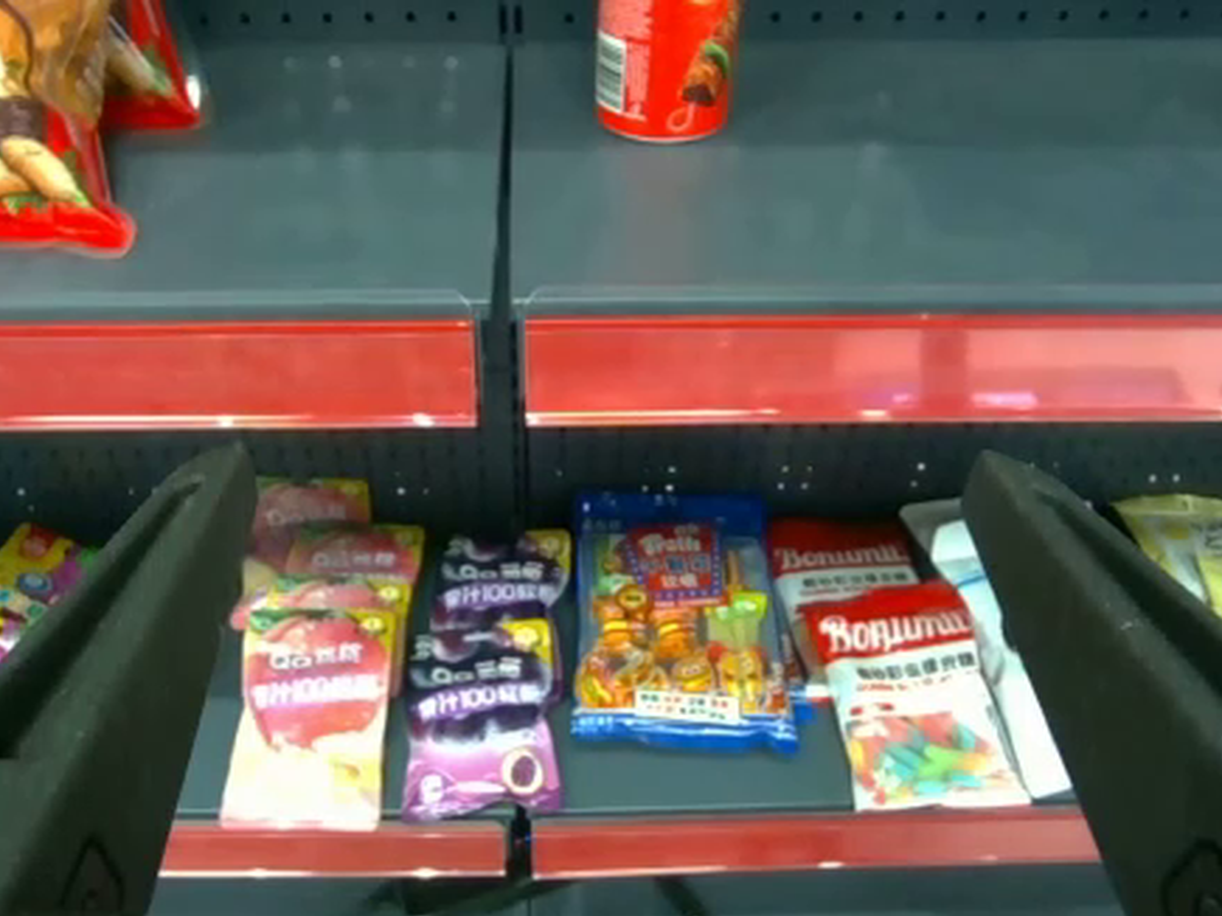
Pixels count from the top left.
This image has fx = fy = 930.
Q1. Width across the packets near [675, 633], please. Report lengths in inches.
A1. Approximately 5.9 in.

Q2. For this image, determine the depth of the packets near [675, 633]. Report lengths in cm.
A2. I'd say 68.3 cm.

